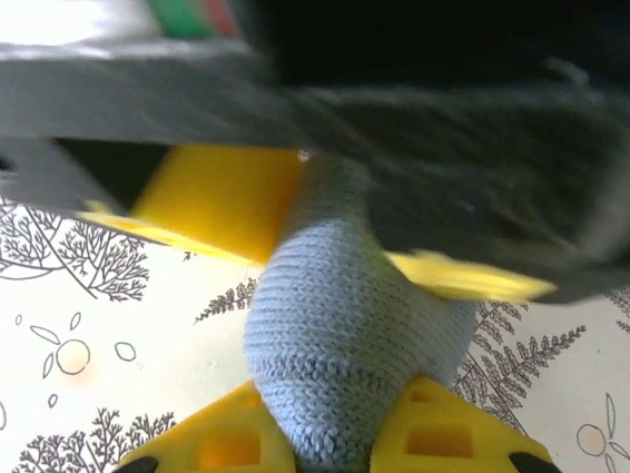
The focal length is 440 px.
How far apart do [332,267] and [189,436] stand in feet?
0.114

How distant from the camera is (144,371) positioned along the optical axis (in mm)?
118

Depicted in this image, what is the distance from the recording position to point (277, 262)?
0.265ft

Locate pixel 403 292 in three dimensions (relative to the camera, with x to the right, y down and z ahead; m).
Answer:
(0.015, 0.010, 0.076)

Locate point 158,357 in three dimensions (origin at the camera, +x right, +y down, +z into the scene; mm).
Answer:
(-42, 33, 119)

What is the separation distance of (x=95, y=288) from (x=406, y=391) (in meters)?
0.090

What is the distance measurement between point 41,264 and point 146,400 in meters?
0.048

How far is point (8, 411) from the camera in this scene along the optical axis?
0.379 feet

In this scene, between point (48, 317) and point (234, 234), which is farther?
point (48, 317)

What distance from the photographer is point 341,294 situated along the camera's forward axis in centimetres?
7.2

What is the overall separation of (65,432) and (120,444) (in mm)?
15

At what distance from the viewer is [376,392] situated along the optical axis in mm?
69

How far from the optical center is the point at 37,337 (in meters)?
0.119

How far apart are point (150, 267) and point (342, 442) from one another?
3.17 inches

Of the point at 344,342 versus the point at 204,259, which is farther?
the point at 204,259

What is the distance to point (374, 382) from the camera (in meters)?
0.070

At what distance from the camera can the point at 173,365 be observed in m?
0.118

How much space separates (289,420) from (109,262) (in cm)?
8.0

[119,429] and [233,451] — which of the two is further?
[119,429]

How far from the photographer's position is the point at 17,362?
0.387 ft

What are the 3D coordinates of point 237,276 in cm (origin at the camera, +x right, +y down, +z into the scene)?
(-2.2, 1.1, 12.3)
